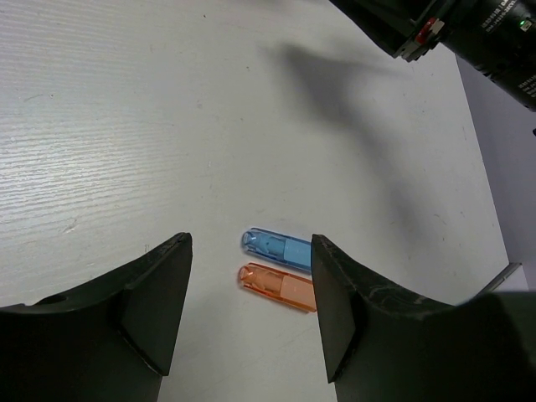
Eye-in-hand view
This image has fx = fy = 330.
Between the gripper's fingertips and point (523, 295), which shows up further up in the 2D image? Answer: the gripper's fingertips
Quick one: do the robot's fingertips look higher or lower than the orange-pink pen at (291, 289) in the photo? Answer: higher
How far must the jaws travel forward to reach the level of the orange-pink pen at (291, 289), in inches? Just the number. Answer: 1.6
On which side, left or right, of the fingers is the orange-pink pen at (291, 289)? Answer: right
